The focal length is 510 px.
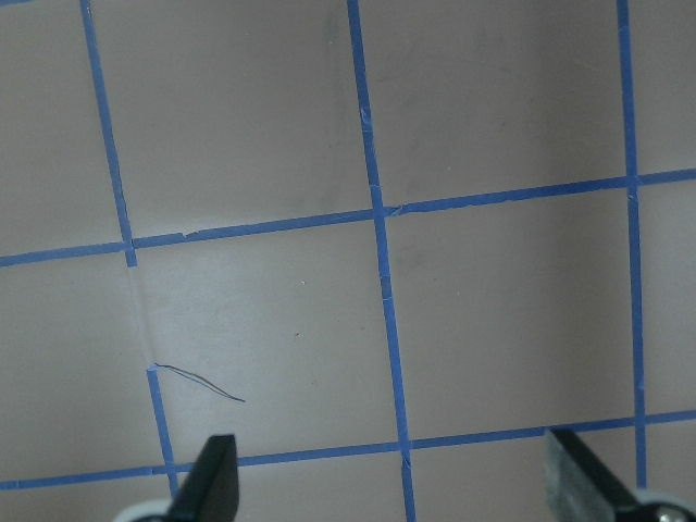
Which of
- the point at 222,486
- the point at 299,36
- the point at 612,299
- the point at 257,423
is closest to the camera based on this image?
the point at 222,486

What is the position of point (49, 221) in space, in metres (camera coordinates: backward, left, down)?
(-0.493, 0.294, -0.039)

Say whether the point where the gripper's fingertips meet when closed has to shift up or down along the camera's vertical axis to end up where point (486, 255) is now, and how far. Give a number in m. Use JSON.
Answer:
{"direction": "up", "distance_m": 0.063}

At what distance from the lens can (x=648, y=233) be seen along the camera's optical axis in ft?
1.567

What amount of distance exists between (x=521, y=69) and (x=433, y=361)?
28.7cm

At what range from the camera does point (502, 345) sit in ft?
1.640

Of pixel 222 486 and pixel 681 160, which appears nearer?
pixel 222 486

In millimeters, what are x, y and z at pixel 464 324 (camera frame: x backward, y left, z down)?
(-497, -113, 62)

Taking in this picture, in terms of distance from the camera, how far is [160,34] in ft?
1.514

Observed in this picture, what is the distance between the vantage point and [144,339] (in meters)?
0.510

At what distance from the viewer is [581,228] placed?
0.479 meters

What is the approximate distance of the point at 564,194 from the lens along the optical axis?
474 mm

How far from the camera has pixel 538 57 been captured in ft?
1.494

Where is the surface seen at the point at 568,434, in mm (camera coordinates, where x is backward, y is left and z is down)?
(-139, -60, 48)

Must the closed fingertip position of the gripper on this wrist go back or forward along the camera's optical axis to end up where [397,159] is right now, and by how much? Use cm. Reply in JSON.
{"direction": "forward", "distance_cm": 31.3}

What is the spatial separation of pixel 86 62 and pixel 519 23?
1.303 feet

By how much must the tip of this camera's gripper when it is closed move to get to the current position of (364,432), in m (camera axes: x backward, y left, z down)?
(-0.359, -0.003, 0.118)

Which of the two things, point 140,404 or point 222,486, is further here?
point 140,404

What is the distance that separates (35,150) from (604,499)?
1.770 ft

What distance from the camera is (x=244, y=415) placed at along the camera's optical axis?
1.706 ft

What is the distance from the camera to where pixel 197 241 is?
492mm

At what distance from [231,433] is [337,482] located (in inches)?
4.82

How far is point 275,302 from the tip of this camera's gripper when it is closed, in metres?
0.351

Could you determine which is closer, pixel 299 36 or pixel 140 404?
pixel 299 36

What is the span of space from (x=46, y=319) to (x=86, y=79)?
0.785 ft

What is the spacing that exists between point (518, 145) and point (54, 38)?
44.0 cm

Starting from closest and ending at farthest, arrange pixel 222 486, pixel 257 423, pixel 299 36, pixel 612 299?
pixel 222 486 < pixel 299 36 < pixel 612 299 < pixel 257 423
